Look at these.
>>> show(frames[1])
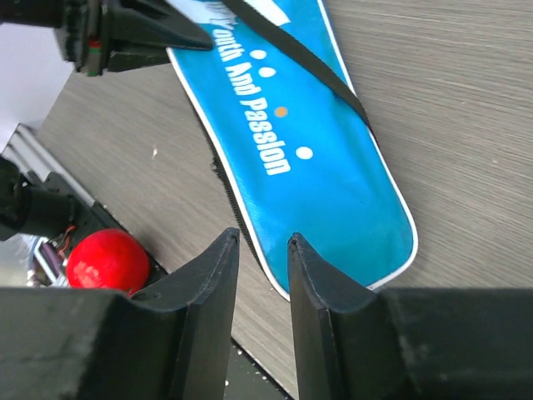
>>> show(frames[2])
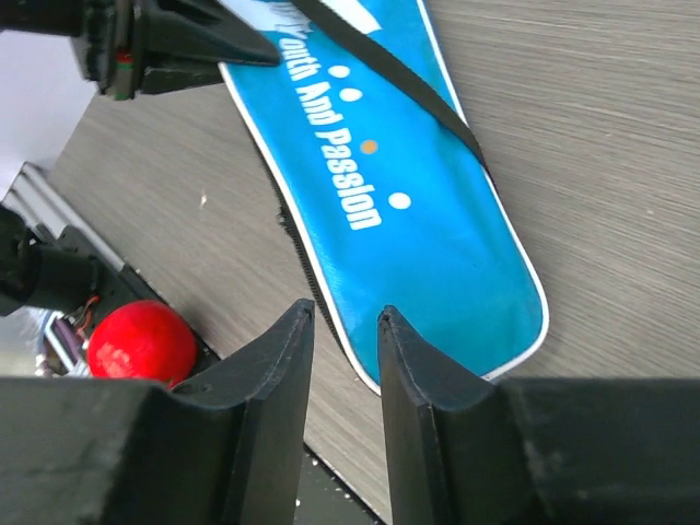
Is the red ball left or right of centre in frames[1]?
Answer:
left
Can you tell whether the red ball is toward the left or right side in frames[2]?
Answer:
left
